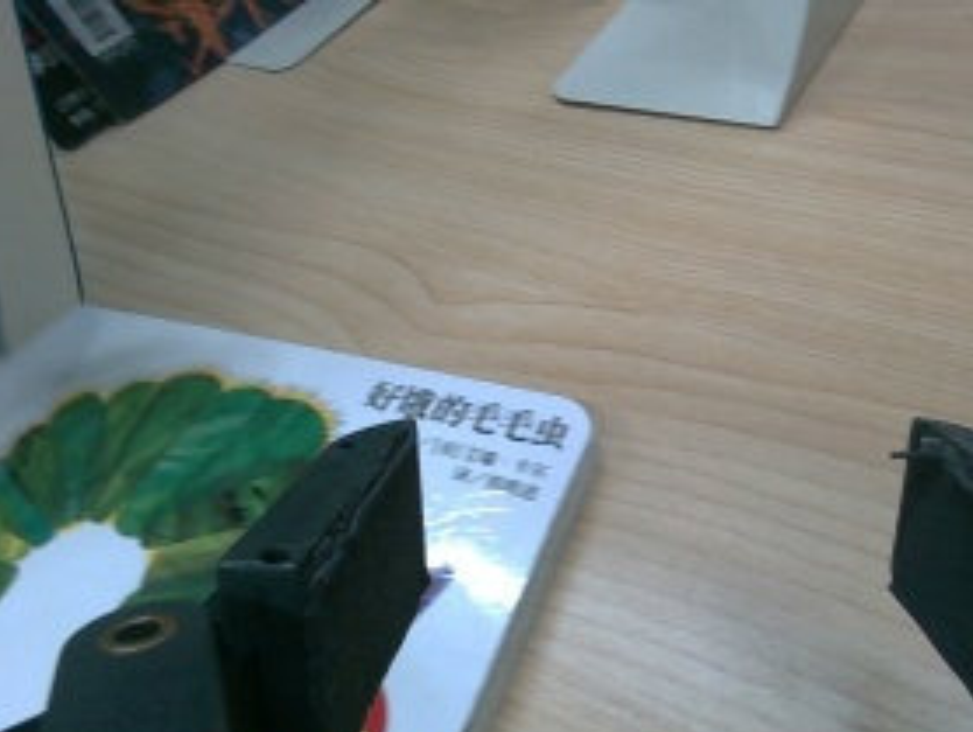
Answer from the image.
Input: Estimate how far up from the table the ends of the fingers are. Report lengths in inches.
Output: 1.8
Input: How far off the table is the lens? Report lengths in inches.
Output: 5.5
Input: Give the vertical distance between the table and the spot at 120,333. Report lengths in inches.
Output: 0.6
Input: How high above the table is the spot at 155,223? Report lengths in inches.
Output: 0.0
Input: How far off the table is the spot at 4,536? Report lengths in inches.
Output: 0.6
